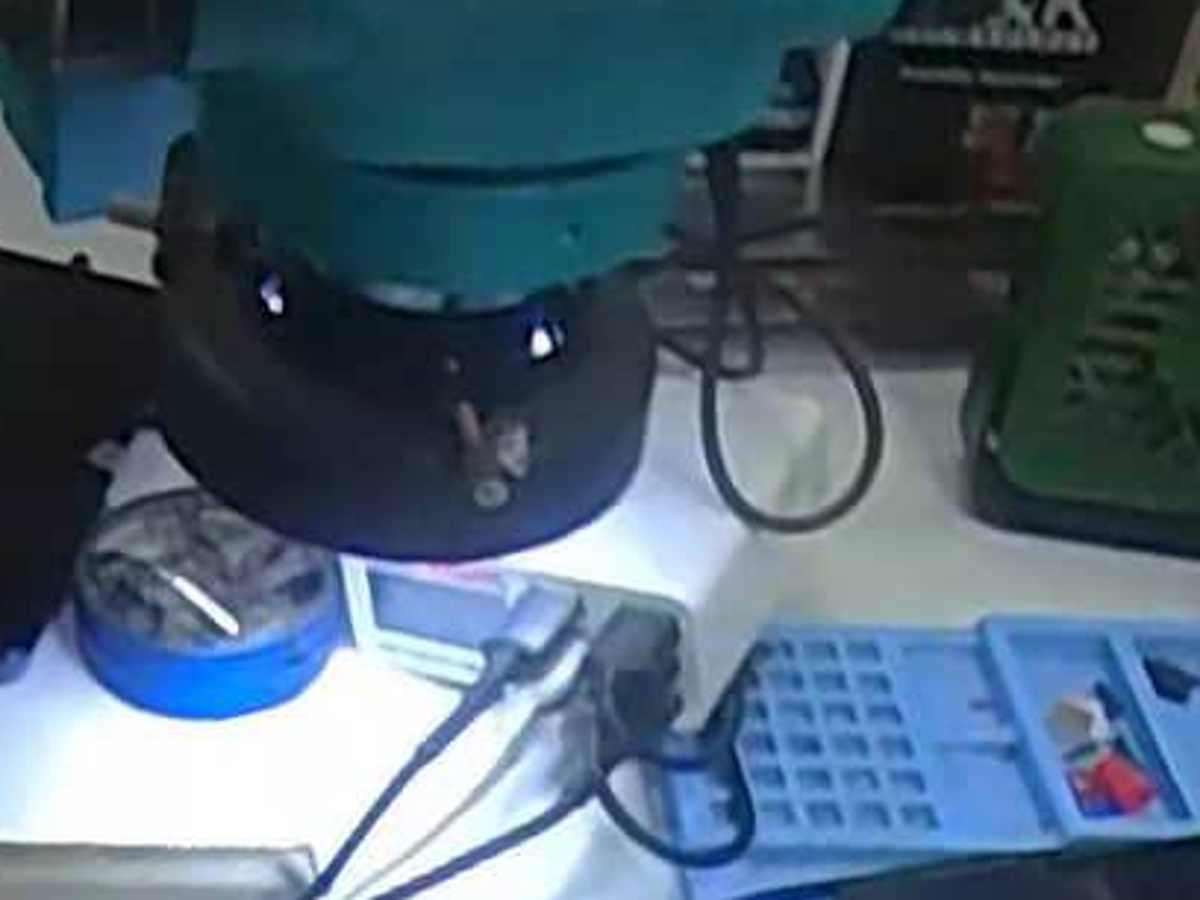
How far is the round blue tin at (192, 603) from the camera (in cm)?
50.4
